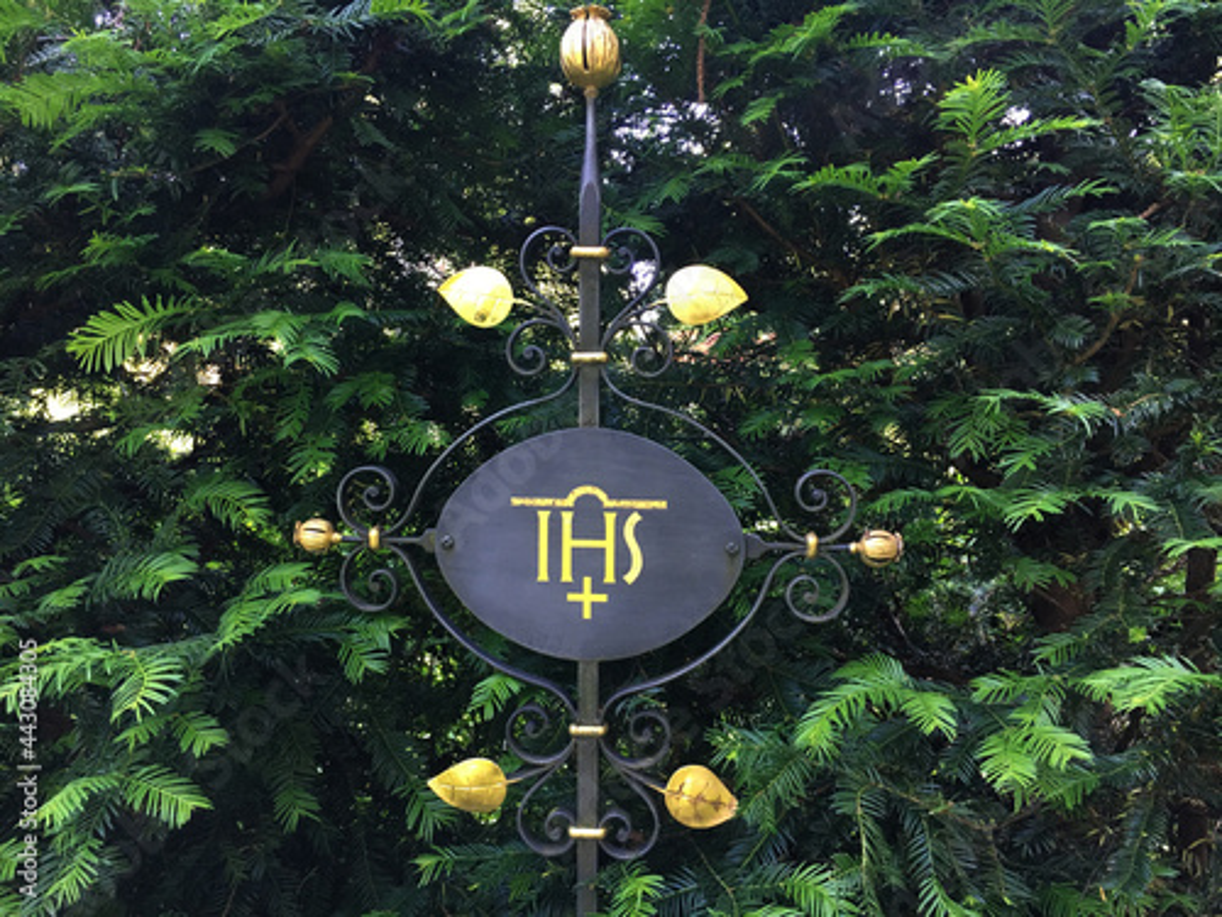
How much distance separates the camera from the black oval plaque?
Estimated at 1.14 metres.
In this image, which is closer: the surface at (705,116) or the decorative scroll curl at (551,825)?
The decorative scroll curl at (551,825) is nearer.
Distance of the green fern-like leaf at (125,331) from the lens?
I'd estimate 1.29 metres.
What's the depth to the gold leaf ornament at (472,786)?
The depth is 1.15 metres.
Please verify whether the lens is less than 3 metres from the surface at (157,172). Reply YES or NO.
YES
